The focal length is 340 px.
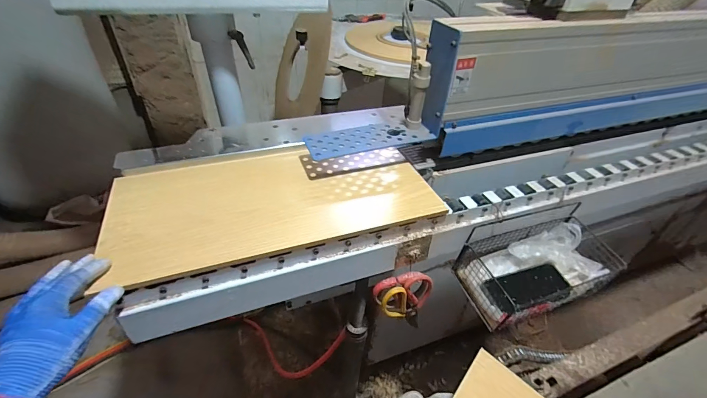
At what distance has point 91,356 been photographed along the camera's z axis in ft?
3.78

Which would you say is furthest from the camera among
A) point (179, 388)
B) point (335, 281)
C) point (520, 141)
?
point (179, 388)

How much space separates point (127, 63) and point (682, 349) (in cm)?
222.7

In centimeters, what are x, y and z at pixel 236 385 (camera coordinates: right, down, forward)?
(-40.0, 64.0, 115.4)

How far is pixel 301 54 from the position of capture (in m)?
1.23

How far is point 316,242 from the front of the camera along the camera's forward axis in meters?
0.48

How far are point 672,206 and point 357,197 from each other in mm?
1321

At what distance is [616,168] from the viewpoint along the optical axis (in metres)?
0.69

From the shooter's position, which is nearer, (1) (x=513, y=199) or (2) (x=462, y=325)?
(1) (x=513, y=199)

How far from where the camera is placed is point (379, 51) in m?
1.24

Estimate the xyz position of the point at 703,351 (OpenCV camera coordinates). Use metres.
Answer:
(0.624, 0.271, 0.601)

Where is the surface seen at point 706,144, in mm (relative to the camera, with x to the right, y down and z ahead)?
(833, -129, 795)

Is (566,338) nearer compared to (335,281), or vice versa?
(335,281)

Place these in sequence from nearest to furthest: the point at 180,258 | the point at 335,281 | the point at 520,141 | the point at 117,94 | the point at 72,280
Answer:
the point at 72,280 < the point at 180,258 < the point at 335,281 < the point at 520,141 < the point at 117,94

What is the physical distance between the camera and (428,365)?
126.3 centimetres

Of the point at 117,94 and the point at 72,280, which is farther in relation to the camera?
the point at 117,94

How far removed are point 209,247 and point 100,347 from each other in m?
1.06

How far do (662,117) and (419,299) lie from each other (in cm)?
78.9

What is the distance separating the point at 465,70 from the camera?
540 mm

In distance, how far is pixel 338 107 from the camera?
1170mm

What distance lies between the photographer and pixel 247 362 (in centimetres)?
119.6

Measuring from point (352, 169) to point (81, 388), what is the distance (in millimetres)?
1224

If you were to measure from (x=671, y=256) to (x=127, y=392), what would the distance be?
229.6 cm
